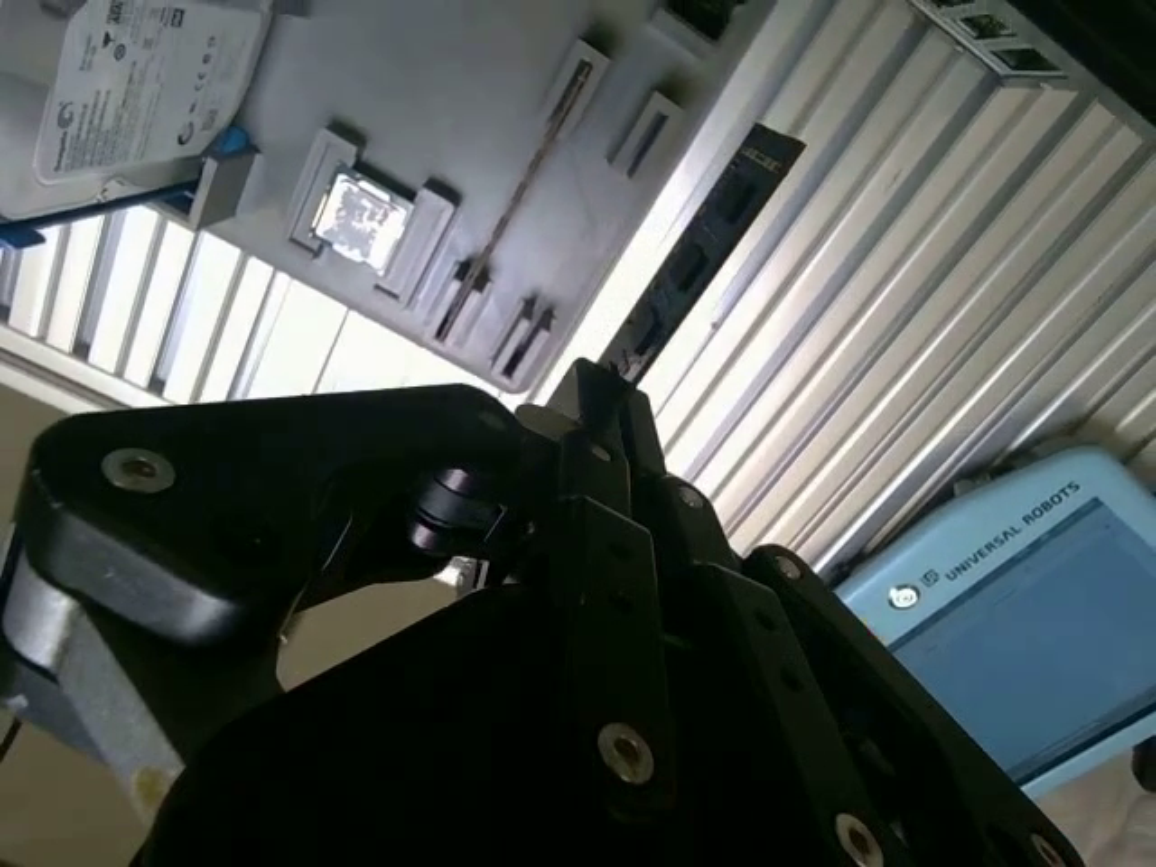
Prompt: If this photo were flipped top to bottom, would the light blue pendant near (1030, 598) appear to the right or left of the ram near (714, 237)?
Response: right

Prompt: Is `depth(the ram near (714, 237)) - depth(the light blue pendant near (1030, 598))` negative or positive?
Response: negative

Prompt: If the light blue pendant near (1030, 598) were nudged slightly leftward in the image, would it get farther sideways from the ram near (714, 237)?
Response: no

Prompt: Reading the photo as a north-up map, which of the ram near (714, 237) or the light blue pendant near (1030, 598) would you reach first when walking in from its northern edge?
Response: the ram

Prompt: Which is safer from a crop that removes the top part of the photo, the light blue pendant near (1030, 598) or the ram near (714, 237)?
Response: the light blue pendant

